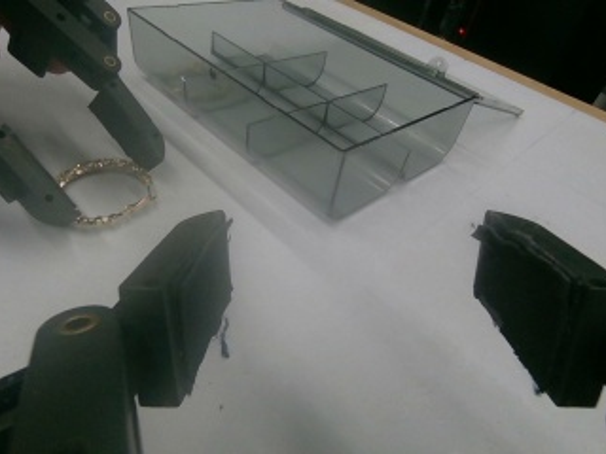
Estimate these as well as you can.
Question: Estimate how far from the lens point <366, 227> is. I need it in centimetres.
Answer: 20.6 centimetres

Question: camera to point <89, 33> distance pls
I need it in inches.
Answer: 7.1 inches

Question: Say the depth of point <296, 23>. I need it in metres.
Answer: 0.319 metres

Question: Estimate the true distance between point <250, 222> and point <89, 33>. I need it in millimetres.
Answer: 107 millimetres

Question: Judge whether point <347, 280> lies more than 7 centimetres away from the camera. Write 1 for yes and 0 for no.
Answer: 1

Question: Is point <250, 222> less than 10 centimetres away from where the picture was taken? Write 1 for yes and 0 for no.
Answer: 0

